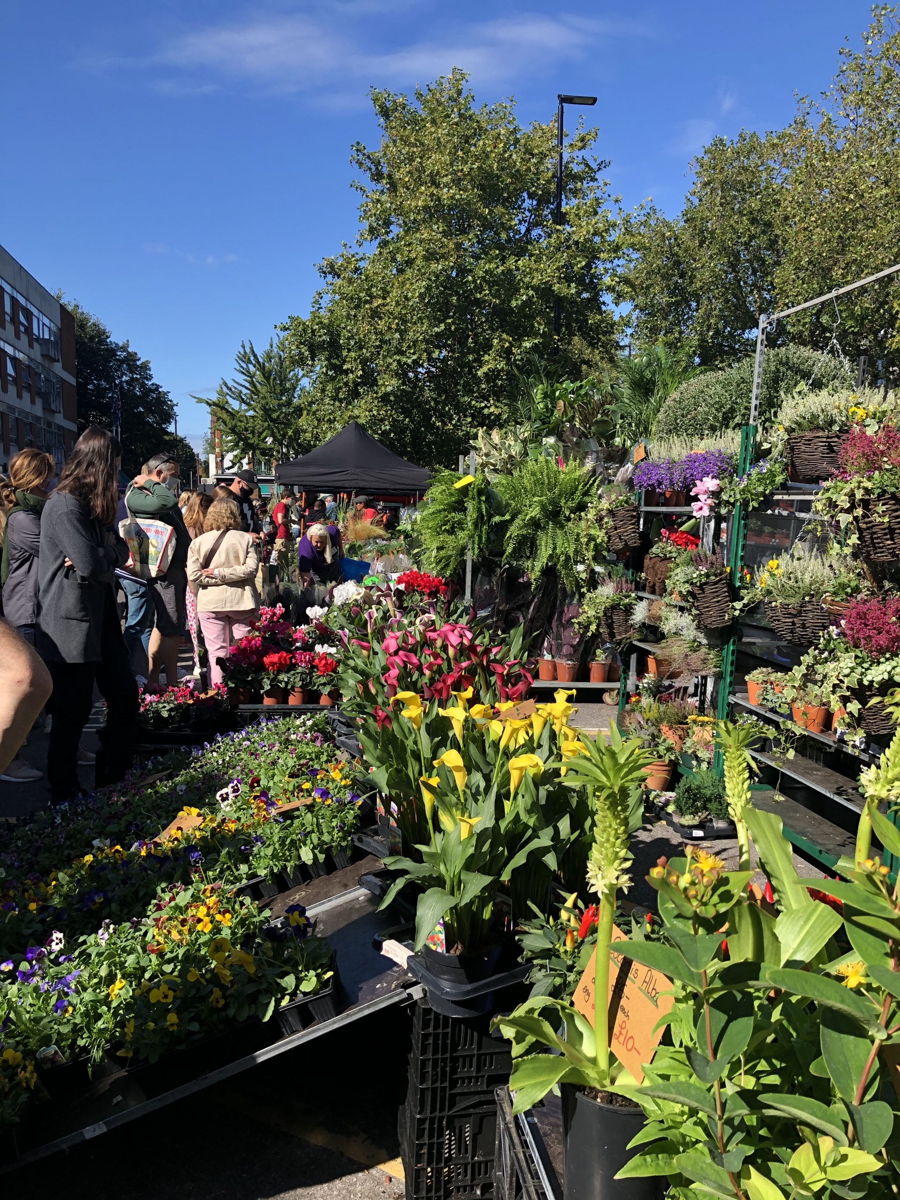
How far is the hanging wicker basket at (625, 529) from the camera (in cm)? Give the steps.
Endpoints: (623, 506), (623, 553)
Real size ~ 32.2 cm
Size in the image = 553 - 506 = 47 px
Focal length ~ 890 px
Distance from the camera = focal length * real size / size in the image = 890 * 32.2 / 47 = 609.7 cm
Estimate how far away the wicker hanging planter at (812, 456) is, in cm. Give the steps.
Endpoints: (788, 438), (844, 438)
Real size ~ 25.7 cm
Size in the image = 844 - 788 = 56 px
Distance from the camera = focal length * real size / size in the image = 890 * 25.7 / 56 = 408.4 cm
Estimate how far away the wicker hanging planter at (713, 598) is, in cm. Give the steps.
Endpoints: (708, 580), (718, 628)
Real size ~ 25.8 cm
Size in the image = sqrt((718 - 708)**2 + (628 - 580)**2) = 49 px
Distance from the camera = focal length * real size / size in the image = 890 * 25.8 / 49 = 468.6 cm
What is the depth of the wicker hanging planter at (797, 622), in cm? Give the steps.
Endpoints: (768, 620), (830, 620)
Real size ~ 27.9 cm
Size in the image = 830 - 768 = 62 px
Distance from the camera = focal length * real size / size in the image = 890 * 27.9 / 62 = 400.5 cm
